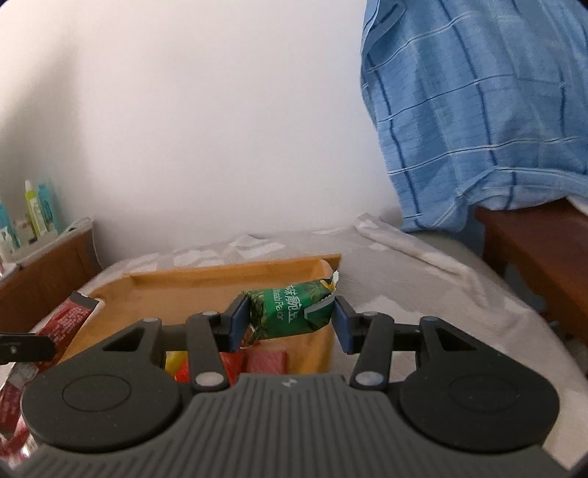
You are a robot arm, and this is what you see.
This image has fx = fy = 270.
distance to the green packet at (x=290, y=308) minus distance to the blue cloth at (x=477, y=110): -0.208m
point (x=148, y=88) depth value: 0.538m
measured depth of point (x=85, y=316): 0.302m
